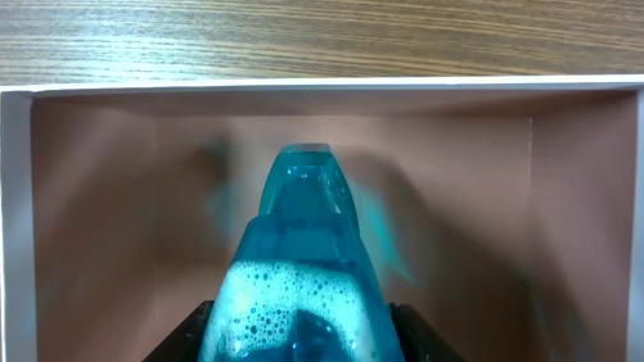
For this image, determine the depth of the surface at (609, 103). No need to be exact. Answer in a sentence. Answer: The depth of the surface at (609, 103) is 5 in.
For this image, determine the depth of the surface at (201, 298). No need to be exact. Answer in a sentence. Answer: The depth of the surface at (201, 298) is 9 in.
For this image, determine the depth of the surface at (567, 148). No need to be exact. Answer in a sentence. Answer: The depth of the surface at (567, 148) is 6 in.
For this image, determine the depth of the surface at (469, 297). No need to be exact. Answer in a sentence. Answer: The depth of the surface at (469, 297) is 8 in.
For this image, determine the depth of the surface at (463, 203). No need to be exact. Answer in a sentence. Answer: The depth of the surface at (463, 203) is 8 in.
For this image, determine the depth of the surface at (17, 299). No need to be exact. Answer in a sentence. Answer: The depth of the surface at (17, 299) is 5 in.
